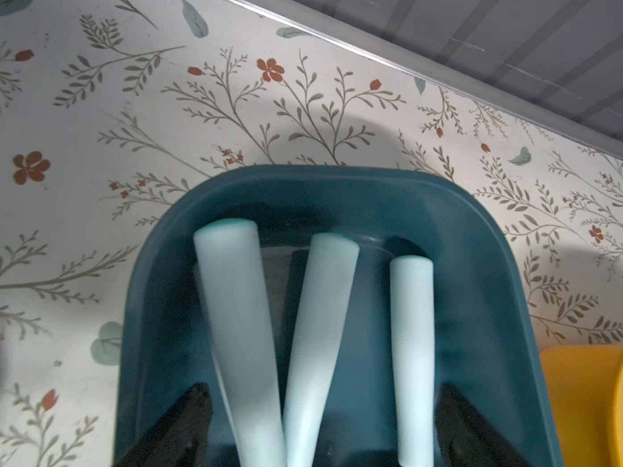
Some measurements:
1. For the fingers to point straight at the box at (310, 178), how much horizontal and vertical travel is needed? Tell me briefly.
Approximately 4 millimeters to the left and 48 millimeters up.
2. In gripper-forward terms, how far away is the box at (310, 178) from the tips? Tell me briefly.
Looks like 58 millimeters.
